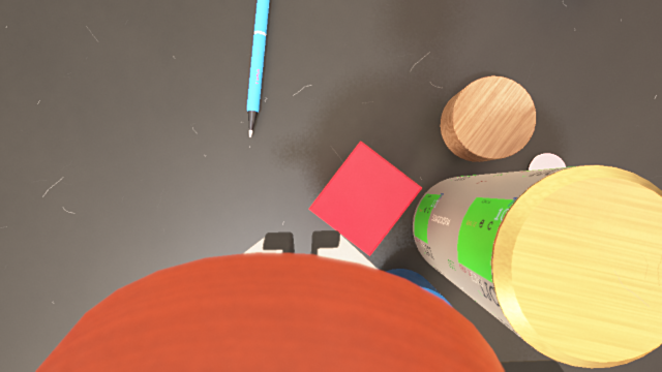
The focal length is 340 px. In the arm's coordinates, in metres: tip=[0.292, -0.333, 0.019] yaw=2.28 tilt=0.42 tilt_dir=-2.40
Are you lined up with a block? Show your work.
Block: pixel (365, 198)
Where the gripper would land: (318, 216)
Offset right in the picture ≈ 0.027 m
Offset up in the picture ≈ 0.013 m
Picture right, in the arm's axes = (cos(yaw), sin(yaw)) = (cos(2.28), sin(2.28)) = (-0.651, 0.759)
Picture up, in the arm's axes = (-sin(yaw), cos(yaw)) = (-0.759, -0.651)
Move = offset right × picture right + offset up × picture up = 0.027 × (-0.651, 0.759) + 0.013 × (-0.759, -0.651) = (-0.027, 0.012) m
Target = tip + move = (0.292, -0.333) + (-0.027, 0.012) = (0.265, -0.321) m
Length of the move = √((-0.027)² + 0.012²) = 0.030 m
Lined up (within 0.02 m)? 0.030 ≥ 0.02, so no
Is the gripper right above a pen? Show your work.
Pen: pixel (257, 62)
Where the gripper would land: (318, 216)
Offset right in the picture ≈ -0.037 m
Offset up in the picture ≈ 0.103 m
Picture right, in the arm's axes = (cos(yaw), sin(yaw)) = (cos(2.28), sin(2.28)) = (-0.651, 0.759)
Picture up, in the arm's axes = (-sin(yaw), cos(yaw)) = (-0.759, -0.651)
Move = offset right × picture right + offset up × picture up = -0.037 × (-0.651, 0.759) + 0.103 × (-0.759, -0.651) = (-0.054, -0.095) m
Target = tip + move = (0.292, -0.333) + (-0.054, -0.095) = (0.238, -0.428) m
Length of the move = √((-0.054)² + (-0.095)²) = 0.109 m
Lined up (within 0.02 m)? 0.109 ≥ 0.02, so no
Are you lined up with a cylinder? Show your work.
Cylinder: pixel (488, 120)
Where the gripper would land: (318, 216)
Offset right in the picture ≈ 0.106 m
Offset up in the picture ≈ 0.056 m
Picture right, in the arm's axes = (cos(yaw), sin(yaw)) = (cos(2.28), sin(2.28)) = (-0.651, 0.759)
Picture up, in the arm's axes = (-sin(yaw), cos(yaw)) = (-0.759, -0.651)
Move = offset right × picture right + offset up × picture up = 0.106 × (-0.651, 0.759) + 0.056 × (-0.759, -0.651) = (-0.112, 0.044) m
Target = tip + move = (0.292, -0.333) + (-0.112, 0.044) = (0.180, -0.289) m
Length of the move = √((-0.112)² + 0.044²) = 0.120 m
Lined up (within 0.02 m)? 0.120 ≥ 0.02, so no
